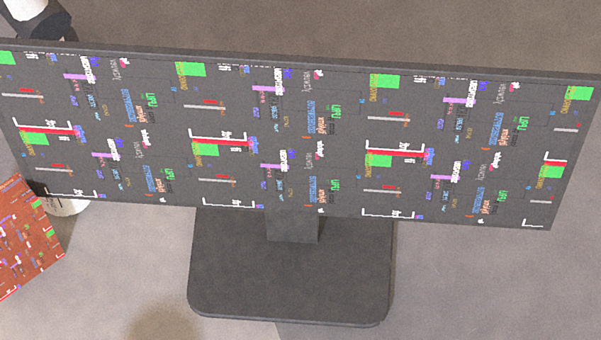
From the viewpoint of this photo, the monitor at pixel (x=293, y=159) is 4 ft away.
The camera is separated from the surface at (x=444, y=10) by 6 ft.
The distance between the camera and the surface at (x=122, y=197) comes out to 5 ft.
